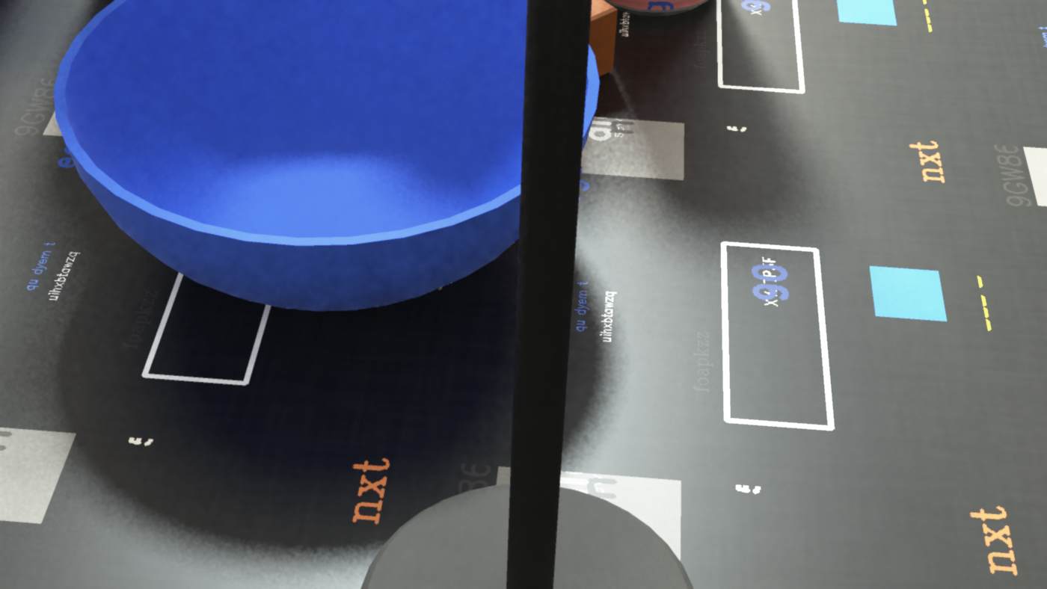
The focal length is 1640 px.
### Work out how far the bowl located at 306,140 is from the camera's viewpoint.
0.514 metres

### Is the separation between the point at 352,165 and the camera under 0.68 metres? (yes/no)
yes

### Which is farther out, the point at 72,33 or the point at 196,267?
the point at 72,33

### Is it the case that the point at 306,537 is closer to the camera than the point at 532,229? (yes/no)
no

